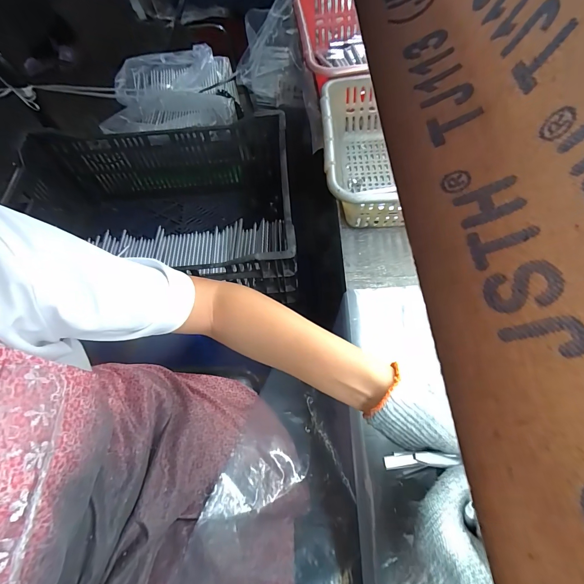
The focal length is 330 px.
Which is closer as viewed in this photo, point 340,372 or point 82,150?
point 340,372

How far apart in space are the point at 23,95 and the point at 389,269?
1174 millimetres

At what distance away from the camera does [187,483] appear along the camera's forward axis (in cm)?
42.4

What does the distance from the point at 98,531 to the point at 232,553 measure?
14.8 centimetres

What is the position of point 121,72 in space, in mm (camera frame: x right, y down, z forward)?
(-565, -726, 1082)

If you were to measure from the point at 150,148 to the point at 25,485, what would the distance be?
78.6 centimetres

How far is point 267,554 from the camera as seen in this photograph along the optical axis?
0.382 m

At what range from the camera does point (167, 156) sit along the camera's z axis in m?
0.830

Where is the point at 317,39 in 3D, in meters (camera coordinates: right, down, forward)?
(0.057, -0.577, 0.746)

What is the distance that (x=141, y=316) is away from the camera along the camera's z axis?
290 mm

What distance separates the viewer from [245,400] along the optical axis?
604 mm

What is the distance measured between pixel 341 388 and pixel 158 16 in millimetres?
1639

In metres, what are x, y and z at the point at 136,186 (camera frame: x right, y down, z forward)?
(-0.423, -0.289, 0.894)

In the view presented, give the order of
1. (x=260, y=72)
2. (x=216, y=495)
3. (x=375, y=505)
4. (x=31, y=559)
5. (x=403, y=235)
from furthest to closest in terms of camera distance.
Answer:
(x=260, y=72) > (x=403, y=235) > (x=216, y=495) > (x=375, y=505) > (x=31, y=559)

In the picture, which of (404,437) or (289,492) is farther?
(289,492)

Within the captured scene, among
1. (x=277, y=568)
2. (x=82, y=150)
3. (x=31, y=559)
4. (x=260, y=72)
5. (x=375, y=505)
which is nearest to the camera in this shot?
(x=31, y=559)

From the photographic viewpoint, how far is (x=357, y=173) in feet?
1.781

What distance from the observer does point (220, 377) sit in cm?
61.7

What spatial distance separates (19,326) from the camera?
221 mm

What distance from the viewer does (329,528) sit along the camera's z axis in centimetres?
39.5

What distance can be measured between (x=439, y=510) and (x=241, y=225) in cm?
64.9

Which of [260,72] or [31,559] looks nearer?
[31,559]

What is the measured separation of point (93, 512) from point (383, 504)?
300 mm
